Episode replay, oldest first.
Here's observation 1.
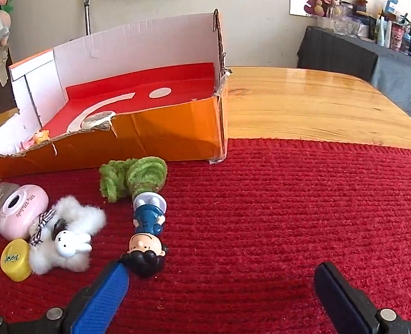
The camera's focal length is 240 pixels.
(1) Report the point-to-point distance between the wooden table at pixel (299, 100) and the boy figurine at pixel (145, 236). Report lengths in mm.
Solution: 273 mm
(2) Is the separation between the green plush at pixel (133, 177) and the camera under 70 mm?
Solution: no
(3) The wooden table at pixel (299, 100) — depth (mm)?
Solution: 298 mm
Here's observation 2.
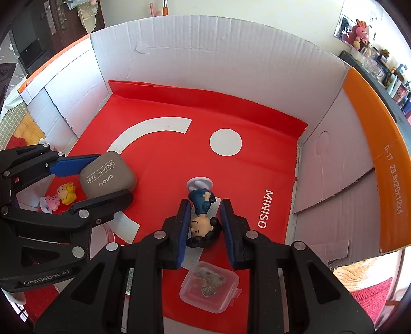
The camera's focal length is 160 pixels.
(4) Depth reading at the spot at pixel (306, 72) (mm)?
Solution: 104 mm
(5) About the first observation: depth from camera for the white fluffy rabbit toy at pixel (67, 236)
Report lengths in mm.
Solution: 117 mm
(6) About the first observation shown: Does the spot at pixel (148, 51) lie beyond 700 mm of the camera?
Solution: no
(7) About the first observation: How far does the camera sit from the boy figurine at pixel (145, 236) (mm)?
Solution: 112 mm
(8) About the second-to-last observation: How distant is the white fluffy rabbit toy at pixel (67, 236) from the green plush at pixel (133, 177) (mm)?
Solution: 56 mm
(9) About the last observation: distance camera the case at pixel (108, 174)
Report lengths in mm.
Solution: 125 mm
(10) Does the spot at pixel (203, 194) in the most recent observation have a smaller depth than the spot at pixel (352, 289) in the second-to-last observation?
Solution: no
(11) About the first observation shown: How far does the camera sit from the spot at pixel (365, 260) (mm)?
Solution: 109 mm
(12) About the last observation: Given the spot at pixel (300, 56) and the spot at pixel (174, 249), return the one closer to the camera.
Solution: the spot at pixel (174, 249)
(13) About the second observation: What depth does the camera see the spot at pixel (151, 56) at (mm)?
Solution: 149 mm
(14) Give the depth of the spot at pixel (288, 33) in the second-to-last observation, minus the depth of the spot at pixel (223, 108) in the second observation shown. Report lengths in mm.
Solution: 904 mm
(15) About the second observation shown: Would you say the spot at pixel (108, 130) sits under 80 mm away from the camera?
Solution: no
